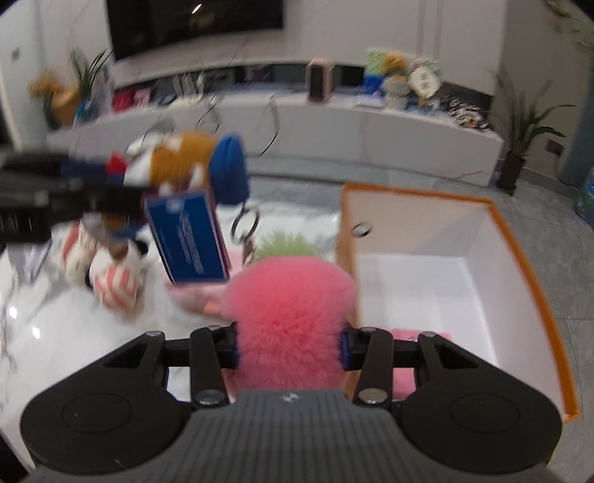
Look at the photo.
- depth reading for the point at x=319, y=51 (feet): 4
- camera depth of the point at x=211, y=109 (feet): 4
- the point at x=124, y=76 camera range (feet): 5
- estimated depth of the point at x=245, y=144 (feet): 5
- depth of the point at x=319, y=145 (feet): 5
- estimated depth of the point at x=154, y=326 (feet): 1
